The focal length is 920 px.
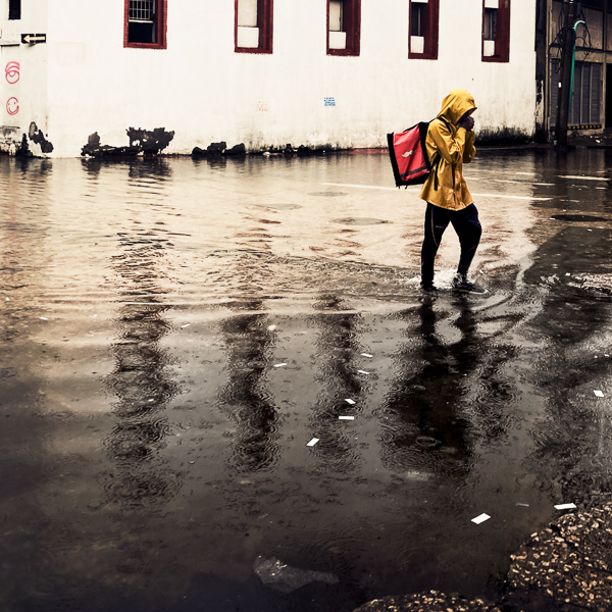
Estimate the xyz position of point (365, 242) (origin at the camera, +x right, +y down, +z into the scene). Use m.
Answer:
(0.68, -0.72, 10.48)

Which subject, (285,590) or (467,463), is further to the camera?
(467,463)

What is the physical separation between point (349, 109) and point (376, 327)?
23.1 meters

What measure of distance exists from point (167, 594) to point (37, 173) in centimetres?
1716

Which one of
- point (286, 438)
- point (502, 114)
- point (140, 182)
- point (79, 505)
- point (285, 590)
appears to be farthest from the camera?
point (502, 114)

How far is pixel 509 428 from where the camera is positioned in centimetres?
443

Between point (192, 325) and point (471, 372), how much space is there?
6.91 feet

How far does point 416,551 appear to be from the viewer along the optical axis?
3203 mm

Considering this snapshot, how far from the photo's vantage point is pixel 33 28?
23.1 metres

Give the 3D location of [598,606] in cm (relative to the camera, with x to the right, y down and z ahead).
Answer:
(90, 93, 284)

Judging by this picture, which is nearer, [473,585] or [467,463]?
[473,585]

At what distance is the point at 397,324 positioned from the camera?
6.55 meters

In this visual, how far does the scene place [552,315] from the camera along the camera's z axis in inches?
270

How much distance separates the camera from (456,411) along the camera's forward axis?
4.69 m

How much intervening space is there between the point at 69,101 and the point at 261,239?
1465 centimetres

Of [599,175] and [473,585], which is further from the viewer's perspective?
[599,175]

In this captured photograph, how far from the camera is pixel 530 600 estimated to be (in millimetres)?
2891

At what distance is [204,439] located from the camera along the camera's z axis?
427 centimetres

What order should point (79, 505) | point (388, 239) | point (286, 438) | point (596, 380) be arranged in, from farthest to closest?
1. point (388, 239)
2. point (596, 380)
3. point (286, 438)
4. point (79, 505)

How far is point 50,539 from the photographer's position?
129 inches

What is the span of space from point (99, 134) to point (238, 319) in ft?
60.7

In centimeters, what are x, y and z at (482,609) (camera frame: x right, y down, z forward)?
(55, 94, 284)

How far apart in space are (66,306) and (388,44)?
78.9 feet
